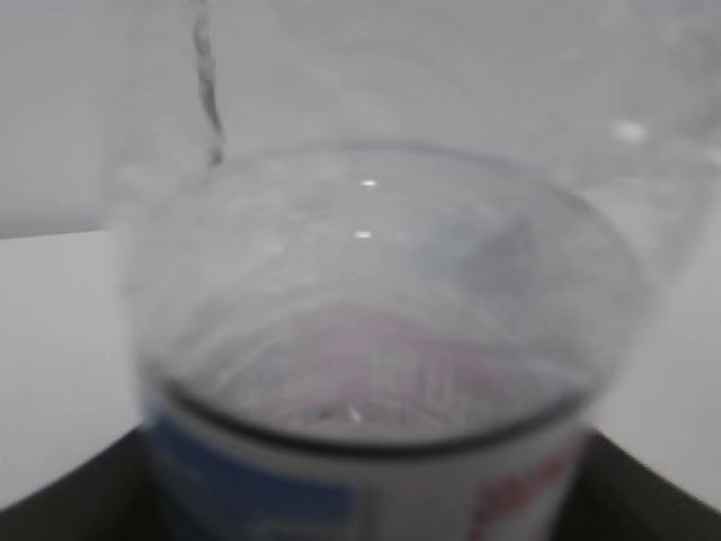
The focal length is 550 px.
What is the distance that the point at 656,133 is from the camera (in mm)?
396

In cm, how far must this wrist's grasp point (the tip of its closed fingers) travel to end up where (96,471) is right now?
5.7

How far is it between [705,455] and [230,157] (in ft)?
0.894

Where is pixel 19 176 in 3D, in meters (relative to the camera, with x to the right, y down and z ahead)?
(-0.193, -0.043, 0.317)

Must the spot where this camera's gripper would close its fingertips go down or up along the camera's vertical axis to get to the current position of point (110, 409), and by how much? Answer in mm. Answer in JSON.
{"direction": "down", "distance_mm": 25}

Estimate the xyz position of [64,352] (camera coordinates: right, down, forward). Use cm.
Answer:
(-12.1, 4.1, 22.9)

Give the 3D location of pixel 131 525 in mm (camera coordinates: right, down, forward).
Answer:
(-30, 36, 73)

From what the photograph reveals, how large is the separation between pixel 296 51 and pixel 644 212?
0.787 ft

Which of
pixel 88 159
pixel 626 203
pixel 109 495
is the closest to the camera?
pixel 109 495

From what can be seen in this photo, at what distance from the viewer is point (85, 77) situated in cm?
29.6

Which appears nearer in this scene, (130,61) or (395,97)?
(130,61)

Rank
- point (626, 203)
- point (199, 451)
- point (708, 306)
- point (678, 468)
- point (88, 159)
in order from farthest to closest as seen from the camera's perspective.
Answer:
point (626, 203), point (88, 159), point (708, 306), point (678, 468), point (199, 451)

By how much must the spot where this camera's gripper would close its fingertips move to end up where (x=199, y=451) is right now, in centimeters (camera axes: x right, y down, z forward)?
(-3.1, 0.4, -2.0)

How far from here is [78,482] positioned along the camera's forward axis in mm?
76

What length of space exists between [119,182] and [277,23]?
0.131 meters

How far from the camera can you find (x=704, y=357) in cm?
23.2

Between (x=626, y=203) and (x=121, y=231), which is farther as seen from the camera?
(x=626, y=203)

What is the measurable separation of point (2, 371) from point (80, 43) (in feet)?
0.553

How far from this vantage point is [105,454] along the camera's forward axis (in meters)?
0.084

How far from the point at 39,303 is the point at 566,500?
0.247m

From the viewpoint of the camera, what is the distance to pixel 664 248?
0.318 metres

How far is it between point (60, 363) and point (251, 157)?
0.160 meters

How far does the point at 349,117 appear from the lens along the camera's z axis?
13.21 inches

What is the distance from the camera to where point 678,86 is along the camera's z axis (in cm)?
38.4

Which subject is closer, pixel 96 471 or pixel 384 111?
pixel 96 471

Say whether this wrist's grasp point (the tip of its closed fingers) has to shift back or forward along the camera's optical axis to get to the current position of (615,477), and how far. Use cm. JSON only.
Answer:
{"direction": "back", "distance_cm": 3.9}

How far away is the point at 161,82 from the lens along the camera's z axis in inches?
12.02
